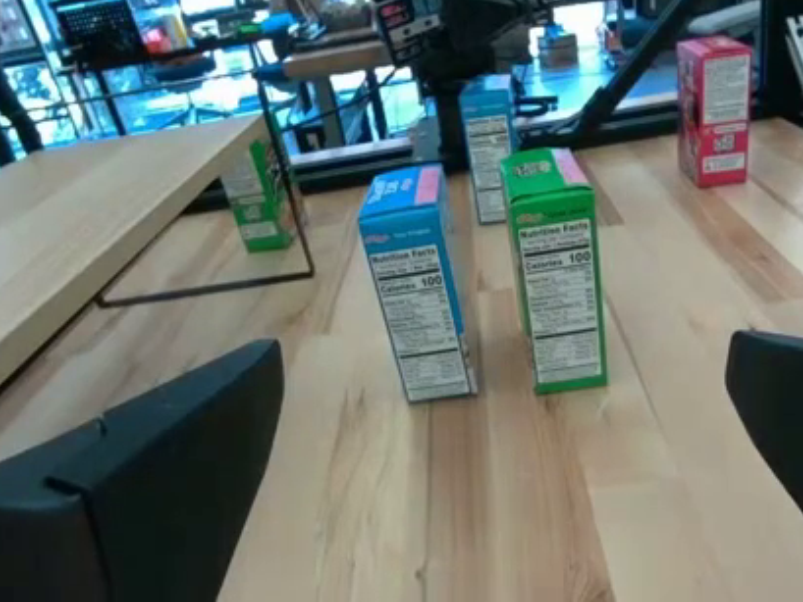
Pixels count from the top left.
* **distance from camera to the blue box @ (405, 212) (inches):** 13
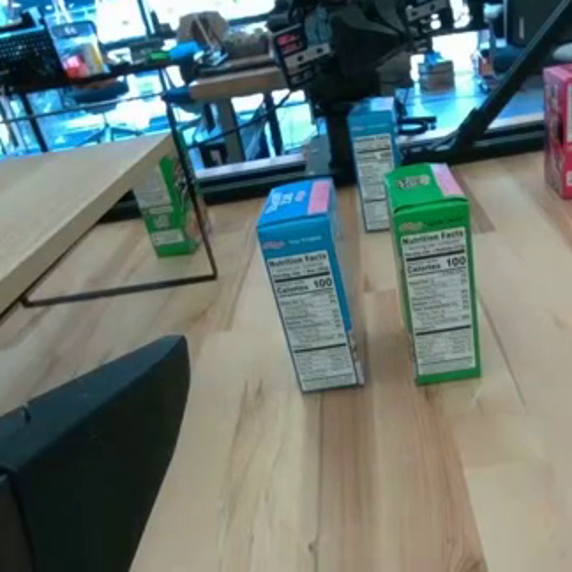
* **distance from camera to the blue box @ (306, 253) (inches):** 14
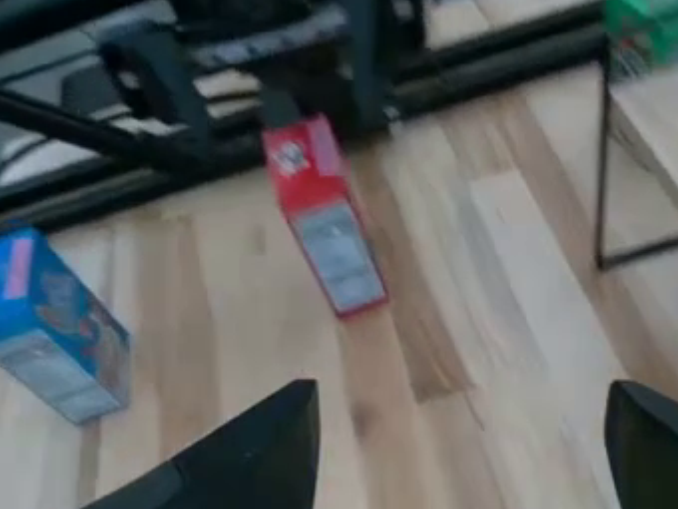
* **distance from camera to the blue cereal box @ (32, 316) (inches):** 15
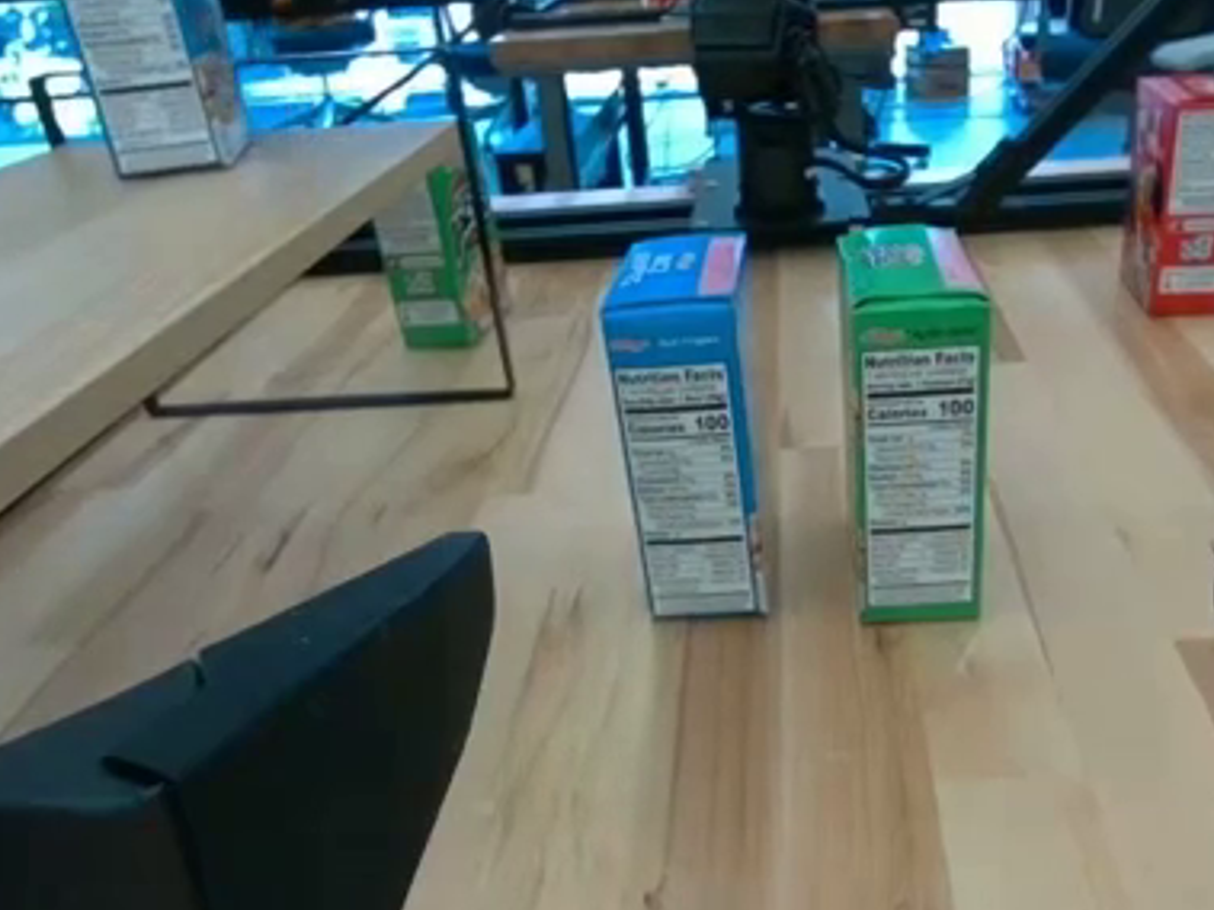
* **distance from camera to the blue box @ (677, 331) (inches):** 13
